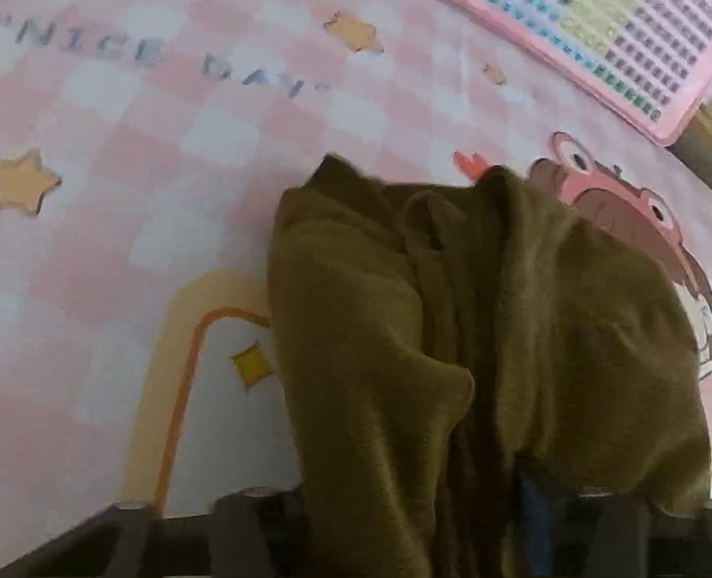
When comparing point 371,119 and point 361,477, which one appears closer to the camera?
point 361,477

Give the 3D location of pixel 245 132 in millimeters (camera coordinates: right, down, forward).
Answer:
(-45, -62, 226)

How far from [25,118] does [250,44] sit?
0.115 m

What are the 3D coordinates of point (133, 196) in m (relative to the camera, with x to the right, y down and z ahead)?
(-0.076, -0.032, 0.187)

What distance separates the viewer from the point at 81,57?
0.204 meters

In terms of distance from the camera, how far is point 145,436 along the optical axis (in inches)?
5.95

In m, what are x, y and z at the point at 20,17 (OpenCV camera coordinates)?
(-0.143, -0.113, 0.197)

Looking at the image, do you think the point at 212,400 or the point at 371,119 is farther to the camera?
the point at 371,119

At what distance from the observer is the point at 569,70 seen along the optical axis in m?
0.424

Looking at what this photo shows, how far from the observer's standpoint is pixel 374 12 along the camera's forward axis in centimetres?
32.7

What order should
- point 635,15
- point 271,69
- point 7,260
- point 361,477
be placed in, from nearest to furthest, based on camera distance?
point 361,477
point 7,260
point 271,69
point 635,15

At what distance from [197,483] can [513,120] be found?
0.285 m

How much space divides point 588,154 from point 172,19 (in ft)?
0.929

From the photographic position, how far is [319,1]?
11.95 inches

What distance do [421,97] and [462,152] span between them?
0.039 metres

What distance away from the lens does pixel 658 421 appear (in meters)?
0.148

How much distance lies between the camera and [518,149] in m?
0.328

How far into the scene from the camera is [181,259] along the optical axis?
18.5 cm

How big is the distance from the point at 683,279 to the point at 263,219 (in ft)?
1.000

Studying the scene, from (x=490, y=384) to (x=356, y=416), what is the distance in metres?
0.035

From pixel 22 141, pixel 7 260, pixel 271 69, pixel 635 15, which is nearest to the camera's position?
pixel 7 260

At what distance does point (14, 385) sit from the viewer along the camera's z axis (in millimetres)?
139

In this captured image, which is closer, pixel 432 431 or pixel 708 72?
pixel 432 431
